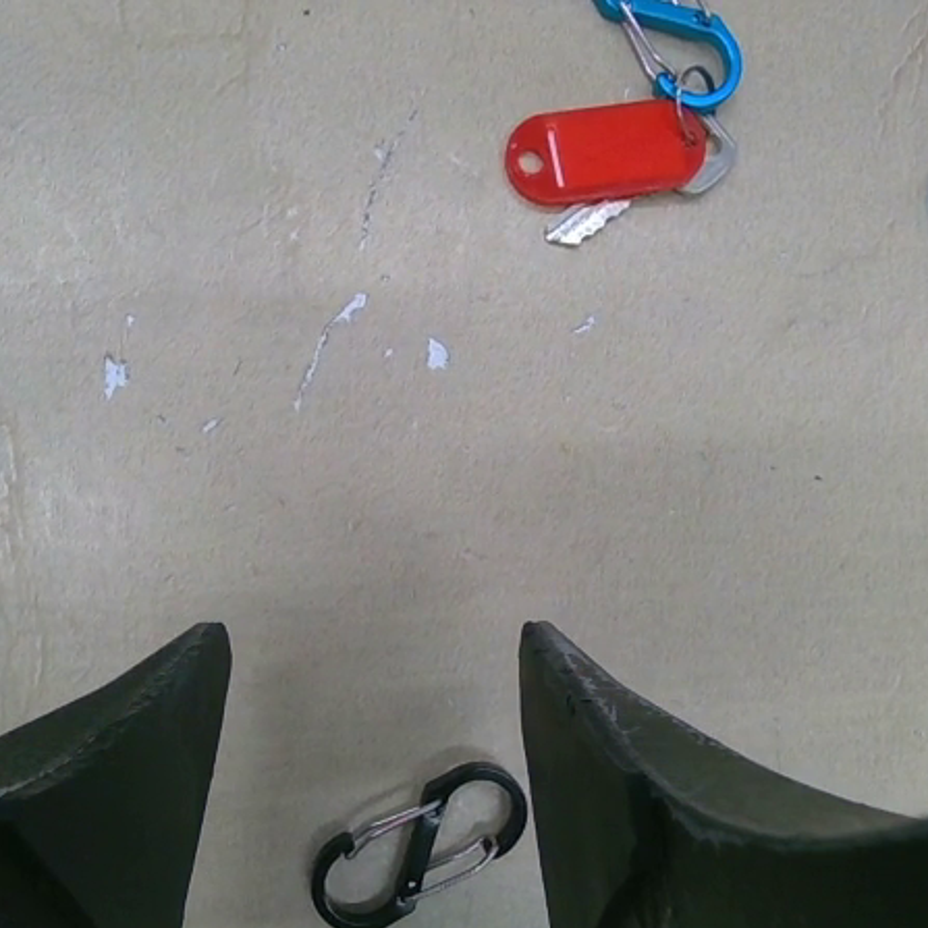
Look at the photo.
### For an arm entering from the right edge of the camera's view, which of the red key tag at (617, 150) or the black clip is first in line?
the red key tag

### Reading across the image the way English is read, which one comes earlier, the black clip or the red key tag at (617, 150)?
the black clip

